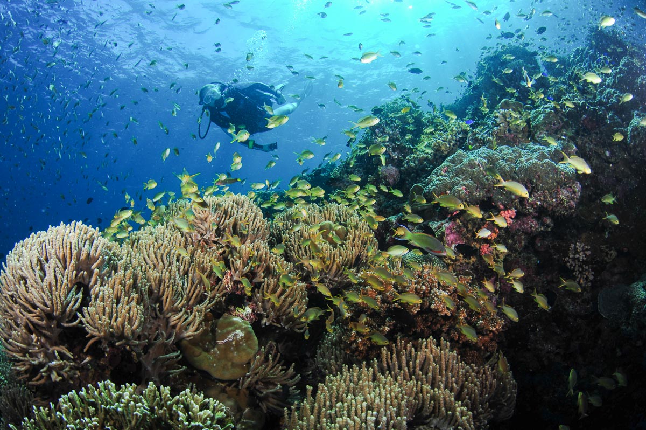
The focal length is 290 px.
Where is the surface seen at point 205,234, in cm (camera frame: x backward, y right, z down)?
(-516, -210, 35)

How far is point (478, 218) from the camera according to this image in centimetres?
620

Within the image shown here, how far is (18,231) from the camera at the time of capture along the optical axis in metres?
74.2

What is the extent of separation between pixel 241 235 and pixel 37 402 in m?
3.17

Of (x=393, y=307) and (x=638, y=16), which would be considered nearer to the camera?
(x=393, y=307)

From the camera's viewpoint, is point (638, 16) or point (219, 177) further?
point (638, 16)

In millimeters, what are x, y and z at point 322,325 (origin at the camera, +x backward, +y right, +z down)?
(-5219, -15, 1995)

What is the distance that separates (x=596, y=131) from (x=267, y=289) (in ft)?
32.1

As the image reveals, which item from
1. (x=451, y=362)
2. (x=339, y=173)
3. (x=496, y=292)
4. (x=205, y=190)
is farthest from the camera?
(x=339, y=173)

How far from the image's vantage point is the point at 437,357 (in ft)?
12.6

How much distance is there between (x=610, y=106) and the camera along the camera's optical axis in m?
8.37

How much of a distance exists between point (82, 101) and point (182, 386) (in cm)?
5661

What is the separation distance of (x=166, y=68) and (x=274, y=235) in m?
40.4

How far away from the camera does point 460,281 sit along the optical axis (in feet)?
16.2

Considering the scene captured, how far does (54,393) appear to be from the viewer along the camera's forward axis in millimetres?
3115

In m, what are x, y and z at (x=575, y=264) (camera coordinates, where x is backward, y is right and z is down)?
(-6.02, 5.27, 1.03)

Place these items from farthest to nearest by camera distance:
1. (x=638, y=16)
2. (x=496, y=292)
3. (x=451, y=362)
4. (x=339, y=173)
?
(x=638, y=16), (x=339, y=173), (x=496, y=292), (x=451, y=362)

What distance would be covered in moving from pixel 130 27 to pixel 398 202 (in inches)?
1404

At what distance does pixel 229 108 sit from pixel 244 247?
1100cm

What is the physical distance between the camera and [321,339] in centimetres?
495

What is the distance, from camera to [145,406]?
2.71m

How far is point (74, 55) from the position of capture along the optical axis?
1209 inches
